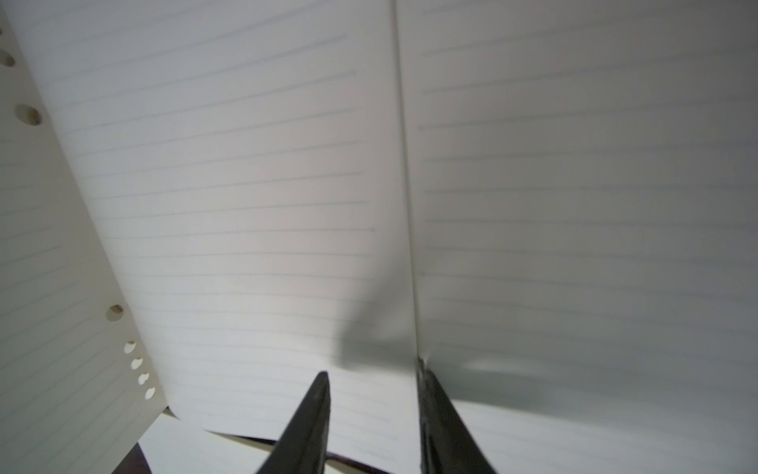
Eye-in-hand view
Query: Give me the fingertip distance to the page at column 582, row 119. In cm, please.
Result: Roughly 9.4cm.
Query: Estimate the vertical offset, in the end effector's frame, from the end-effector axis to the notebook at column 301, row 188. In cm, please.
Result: Up by 6.2cm.
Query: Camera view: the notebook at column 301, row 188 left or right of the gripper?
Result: Left.
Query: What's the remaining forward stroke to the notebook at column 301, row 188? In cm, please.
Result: Roughly 1.8cm.
